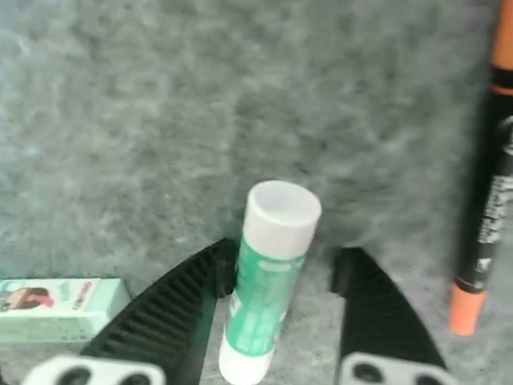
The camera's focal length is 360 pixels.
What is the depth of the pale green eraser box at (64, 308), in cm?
12.0
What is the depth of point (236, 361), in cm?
12.3
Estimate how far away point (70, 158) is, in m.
0.100
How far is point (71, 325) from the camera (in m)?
0.116
